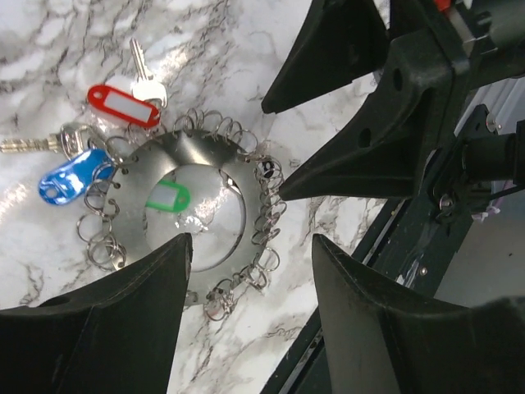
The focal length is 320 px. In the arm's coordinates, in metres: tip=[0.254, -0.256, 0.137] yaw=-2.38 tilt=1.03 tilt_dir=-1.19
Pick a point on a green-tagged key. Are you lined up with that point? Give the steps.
Green-tagged key: at (170, 197)
Spot straight below the gripper: (177, 231)
Offset right in the picture: about -0.006 m
Offset up in the picture: about 0.027 m
Picture right, in the arm's axes = (cos(yaw), sin(yaw)) = (cos(-2.38), sin(-2.38)) = (-0.724, -0.690)
Picture up, in the arm's axes = (-sin(yaw), cos(yaw)) = (0.690, -0.724)
Move = offset right * picture right + offset up * picture up = -0.006 * (-0.724, -0.690) + 0.027 * (0.690, -0.724) = (0.023, -0.015) m
New position = tip + move = (0.254, -0.256) + (0.023, -0.015) = (0.277, -0.271) m
Distance to move = sqrt(0.023^2 + (-0.015)^2) = 0.027 m
Lined up (within 0.02 m)? 0.027 >= 0.02, so no
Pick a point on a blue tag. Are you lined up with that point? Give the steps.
Blue tag: at (66, 182)
Spot straight below the gripper: (177, 231)
Offset right in the picture: about -0.075 m
Offset up in the picture: about 0.034 m
Picture right, in the arm's axes = (cos(yaw), sin(yaw)) = (cos(-2.38), sin(-2.38)) = (-0.724, -0.690)
Picture up, in the arm's axes = (-sin(yaw), cos(yaw)) = (0.690, -0.724)
Move = offset right * picture right + offset up * picture up = -0.075 * (-0.724, -0.690) + 0.034 * (0.690, -0.724) = (0.078, 0.027) m
New position = tip + move = (0.254, -0.256) + (0.078, 0.027) = (0.332, -0.229) m
Distance to move = sqrt(0.078^2 + 0.027^2) = 0.083 m
Lined up (within 0.02 m)? 0.083 >= 0.02, so no
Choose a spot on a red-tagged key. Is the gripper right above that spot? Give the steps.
Red-tagged key: at (104, 98)
Spot straight below the gripper: (177, 231)
Offset right in the picture: about -0.055 m
Offset up in the picture: about 0.093 m
Picture right, in the arm's axes = (cos(yaw), sin(yaw)) = (cos(-2.38), sin(-2.38)) = (-0.724, -0.690)
Picture up, in the arm's axes = (-sin(yaw), cos(yaw)) = (0.690, -0.724)
Move = offset right * picture right + offset up * picture up = -0.055 * (-0.724, -0.690) + 0.093 * (0.690, -0.724) = (0.104, -0.029) m
New position = tip + move = (0.254, -0.256) + (0.104, -0.029) = (0.358, -0.285) m
Distance to move = sqrt(0.104^2 + (-0.029)^2) = 0.108 m
Lined up (within 0.02 m)? 0.108 >= 0.02, so no
